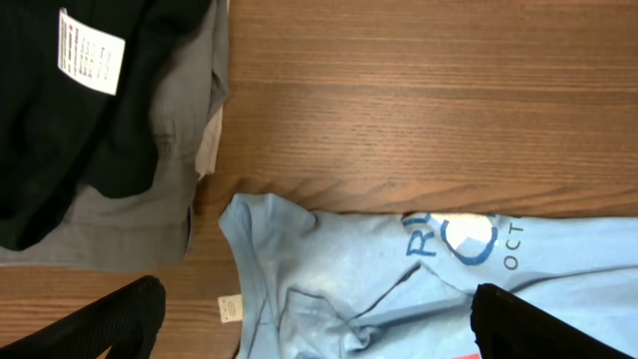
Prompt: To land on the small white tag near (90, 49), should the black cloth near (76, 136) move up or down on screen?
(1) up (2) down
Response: (1) up

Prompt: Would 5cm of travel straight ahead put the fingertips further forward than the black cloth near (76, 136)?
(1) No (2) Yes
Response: (1) No

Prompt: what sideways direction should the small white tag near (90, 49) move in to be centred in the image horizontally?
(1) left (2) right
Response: (2) right

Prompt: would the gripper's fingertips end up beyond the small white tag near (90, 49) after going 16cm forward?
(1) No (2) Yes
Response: (2) Yes

